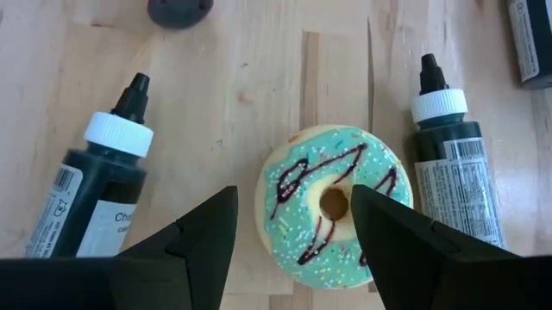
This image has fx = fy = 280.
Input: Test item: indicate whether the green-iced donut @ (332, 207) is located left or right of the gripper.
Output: Right
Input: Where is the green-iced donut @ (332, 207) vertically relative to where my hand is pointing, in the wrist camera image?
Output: 2.3 centimetres down
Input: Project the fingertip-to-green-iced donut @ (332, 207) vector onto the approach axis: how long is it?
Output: 3.3 centimetres
